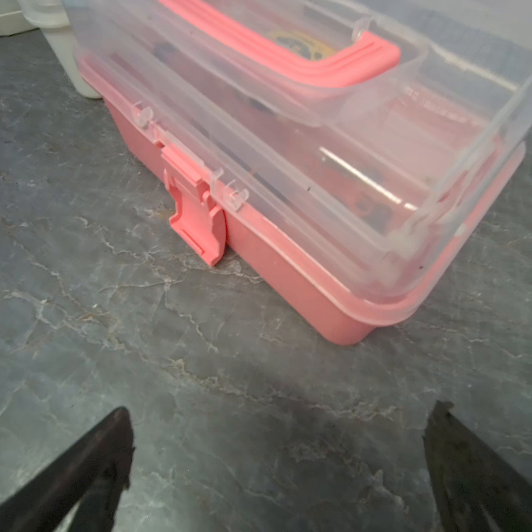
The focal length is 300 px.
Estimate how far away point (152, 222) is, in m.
0.24
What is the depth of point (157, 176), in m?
0.26
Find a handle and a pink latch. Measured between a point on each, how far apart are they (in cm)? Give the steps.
Handle: at (371, 55), depth ≈ 13.3 cm
Pink latch: at (204, 242), depth ≈ 21.9 cm
Offset across the image ≈ 11.8 cm
Depth offset = 21.9 - 13.3 = 8.6 cm
Total distance = sqrt(offset across the image^2 + depth offset^2) = sqrt(11.8^2 + 8.6^2) = 14.6 cm
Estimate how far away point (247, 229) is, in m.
0.17
